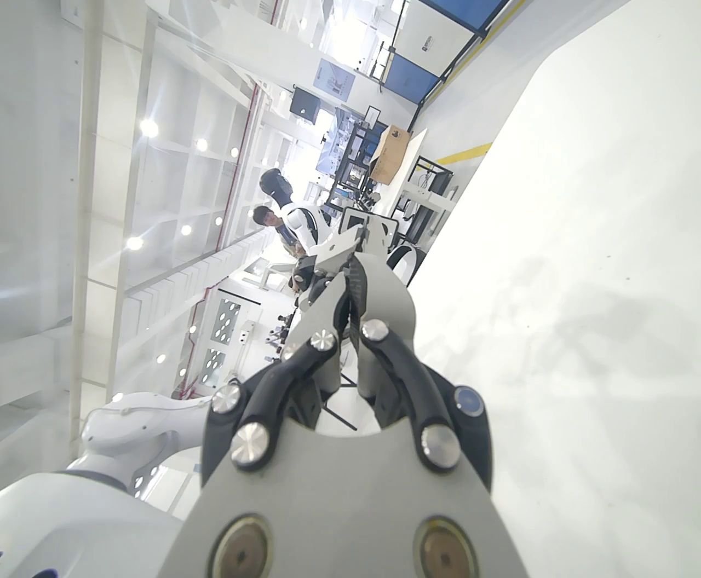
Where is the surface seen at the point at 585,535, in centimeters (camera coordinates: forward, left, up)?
(16.3, -15.5, -17.5)

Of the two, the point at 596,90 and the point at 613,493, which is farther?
the point at 596,90

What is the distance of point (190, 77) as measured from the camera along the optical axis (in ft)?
12.001

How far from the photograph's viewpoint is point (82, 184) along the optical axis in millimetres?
2946

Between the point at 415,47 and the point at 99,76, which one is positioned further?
the point at 415,47

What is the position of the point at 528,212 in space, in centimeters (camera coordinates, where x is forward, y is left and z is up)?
(33.4, -23.4, 8.7)

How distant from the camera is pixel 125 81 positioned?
9.102ft

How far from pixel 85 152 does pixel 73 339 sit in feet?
8.238

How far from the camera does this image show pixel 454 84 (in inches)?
131.05

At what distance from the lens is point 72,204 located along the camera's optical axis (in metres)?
2.951

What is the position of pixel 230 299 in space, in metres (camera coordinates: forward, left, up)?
(5.288, 2.703, -0.512)

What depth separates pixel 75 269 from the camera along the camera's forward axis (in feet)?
10.294

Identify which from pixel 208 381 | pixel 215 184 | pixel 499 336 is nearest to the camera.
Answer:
pixel 499 336

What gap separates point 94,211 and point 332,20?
17.565 feet

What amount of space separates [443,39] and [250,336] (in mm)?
5955

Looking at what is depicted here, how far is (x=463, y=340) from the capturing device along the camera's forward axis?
14.03 inches

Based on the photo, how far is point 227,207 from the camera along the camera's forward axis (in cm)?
529.3

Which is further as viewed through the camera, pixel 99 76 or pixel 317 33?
pixel 317 33

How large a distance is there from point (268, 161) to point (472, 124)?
448.7 centimetres

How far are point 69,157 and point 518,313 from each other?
15.044 feet

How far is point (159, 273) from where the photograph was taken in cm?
431.3

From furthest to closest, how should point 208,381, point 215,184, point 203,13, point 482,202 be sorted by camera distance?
point 208,381, point 215,184, point 203,13, point 482,202

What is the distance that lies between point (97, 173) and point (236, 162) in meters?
2.546
